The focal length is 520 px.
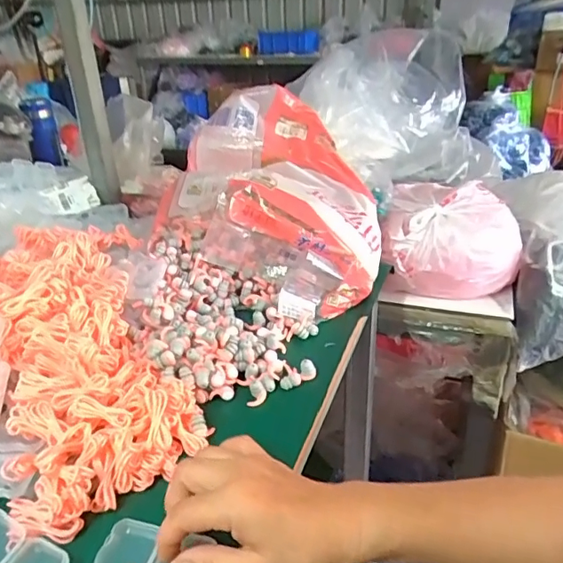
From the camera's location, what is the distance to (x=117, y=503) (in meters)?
0.385

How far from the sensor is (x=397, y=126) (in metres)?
1.006

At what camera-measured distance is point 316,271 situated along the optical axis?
568mm

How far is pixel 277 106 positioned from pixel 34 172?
0.418m

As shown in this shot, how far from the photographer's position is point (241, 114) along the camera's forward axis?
68.4 cm

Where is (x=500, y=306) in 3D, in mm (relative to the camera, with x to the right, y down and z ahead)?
(318, 37, 750)

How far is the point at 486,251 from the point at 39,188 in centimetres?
68.4

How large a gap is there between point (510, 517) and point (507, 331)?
1.497 feet

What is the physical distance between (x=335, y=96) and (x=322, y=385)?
0.681 meters

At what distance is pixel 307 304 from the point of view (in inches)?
23.25

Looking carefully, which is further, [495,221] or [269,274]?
[495,221]

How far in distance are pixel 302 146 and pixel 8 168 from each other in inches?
19.33

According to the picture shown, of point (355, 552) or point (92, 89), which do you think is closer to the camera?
point (355, 552)

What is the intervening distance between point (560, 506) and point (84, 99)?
77.9cm

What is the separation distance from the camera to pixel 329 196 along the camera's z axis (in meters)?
0.689

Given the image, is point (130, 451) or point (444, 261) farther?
point (444, 261)

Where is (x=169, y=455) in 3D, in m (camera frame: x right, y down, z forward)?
(-0.090, 0.140, 0.415)

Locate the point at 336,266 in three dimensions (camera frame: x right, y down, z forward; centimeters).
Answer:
(6.3, -1.7, 59.4)

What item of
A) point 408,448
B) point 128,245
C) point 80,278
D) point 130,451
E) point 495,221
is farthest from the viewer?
point 408,448

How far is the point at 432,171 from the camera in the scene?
1.015 m

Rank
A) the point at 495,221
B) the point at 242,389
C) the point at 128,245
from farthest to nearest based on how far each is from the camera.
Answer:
1. the point at 495,221
2. the point at 128,245
3. the point at 242,389

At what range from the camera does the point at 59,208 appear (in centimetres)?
79.4

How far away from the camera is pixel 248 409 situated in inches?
19.20
